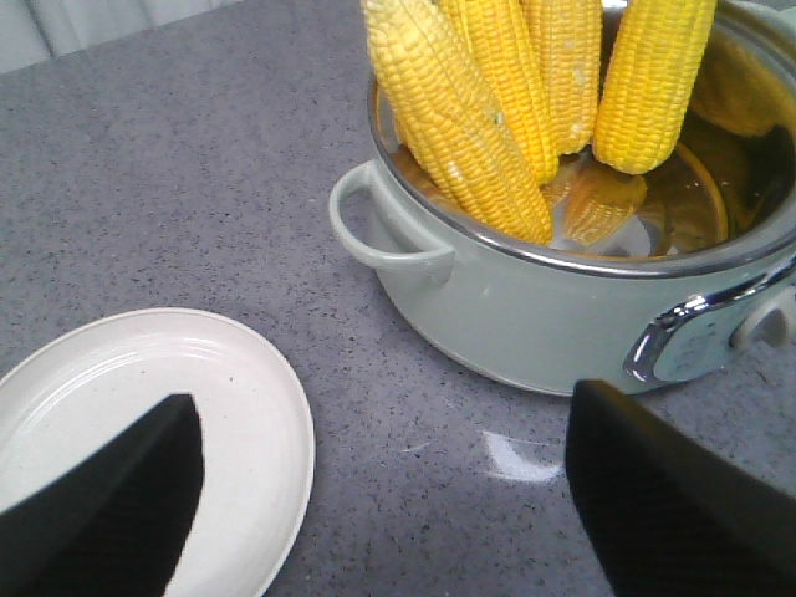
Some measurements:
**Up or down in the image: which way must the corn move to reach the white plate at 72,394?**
down

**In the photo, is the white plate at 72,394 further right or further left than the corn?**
left

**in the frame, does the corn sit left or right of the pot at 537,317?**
right

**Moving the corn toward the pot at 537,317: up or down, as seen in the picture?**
down

